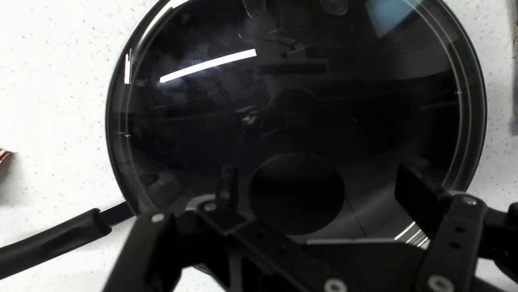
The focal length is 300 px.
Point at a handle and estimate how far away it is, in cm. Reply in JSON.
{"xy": [85, 228], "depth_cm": 24.3}
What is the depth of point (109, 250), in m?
0.352
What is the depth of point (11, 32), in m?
0.257
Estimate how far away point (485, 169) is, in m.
0.297
